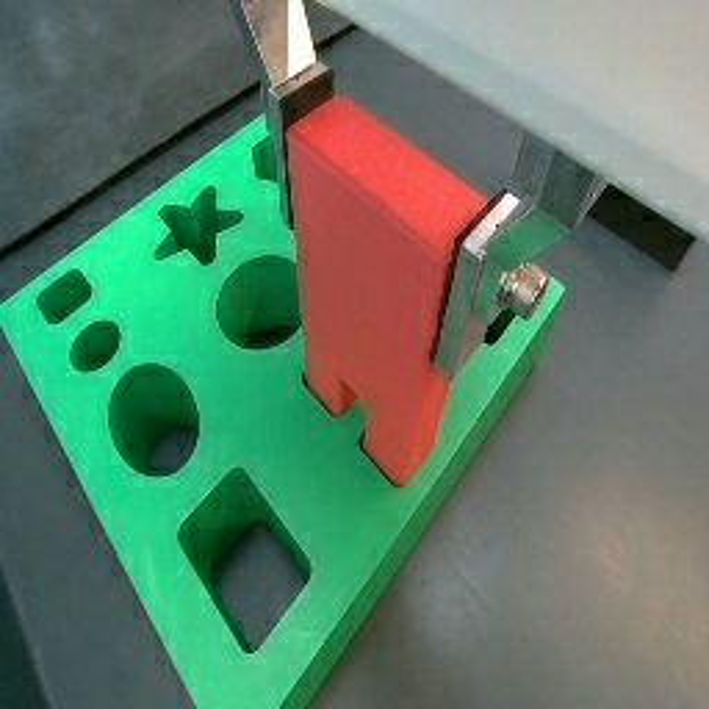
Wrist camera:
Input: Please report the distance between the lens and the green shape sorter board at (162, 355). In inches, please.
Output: 9.3 inches
